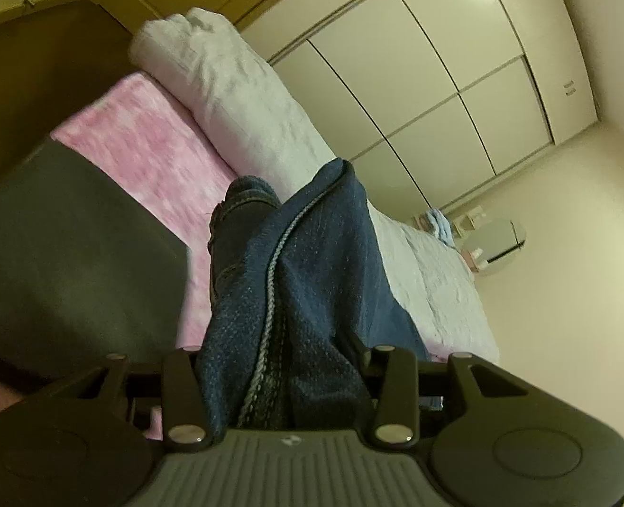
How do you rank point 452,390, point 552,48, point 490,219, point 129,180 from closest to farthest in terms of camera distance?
point 452,390 < point 129,180 < point 552,48 < point 490,219

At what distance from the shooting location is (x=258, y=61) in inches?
41.50

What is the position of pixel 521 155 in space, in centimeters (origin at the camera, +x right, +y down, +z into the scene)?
(176.9, -80.3, 252.3)

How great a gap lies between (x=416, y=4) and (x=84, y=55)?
1.89m

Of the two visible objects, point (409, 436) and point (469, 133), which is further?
point (469, 133)

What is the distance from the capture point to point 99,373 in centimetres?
7.8

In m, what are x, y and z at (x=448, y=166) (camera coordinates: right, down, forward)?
(1.068, -0.667, 2.562)

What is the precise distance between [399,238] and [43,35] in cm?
198.2

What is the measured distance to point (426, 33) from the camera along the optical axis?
72.09 inches

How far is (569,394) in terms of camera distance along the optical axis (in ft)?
4.77

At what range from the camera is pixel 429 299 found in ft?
4.86

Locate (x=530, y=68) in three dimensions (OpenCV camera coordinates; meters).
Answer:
(1.608, -1.319, 1.945)

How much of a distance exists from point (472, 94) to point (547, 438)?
2619 millimetres

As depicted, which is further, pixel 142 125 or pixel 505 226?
pixel 505 226

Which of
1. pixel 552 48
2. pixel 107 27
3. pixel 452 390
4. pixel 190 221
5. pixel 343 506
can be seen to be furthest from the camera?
pixel 552 48

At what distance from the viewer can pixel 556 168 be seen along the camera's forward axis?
7.884ft

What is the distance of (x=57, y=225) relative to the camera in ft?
0.81

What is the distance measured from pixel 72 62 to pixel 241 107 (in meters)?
1.15

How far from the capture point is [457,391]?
0.252ft

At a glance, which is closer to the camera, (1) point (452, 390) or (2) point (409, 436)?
(2) point (409, 436)

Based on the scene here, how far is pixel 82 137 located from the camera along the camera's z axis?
1.552ft

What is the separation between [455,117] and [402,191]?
0.72m

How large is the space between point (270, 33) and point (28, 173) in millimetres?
1992
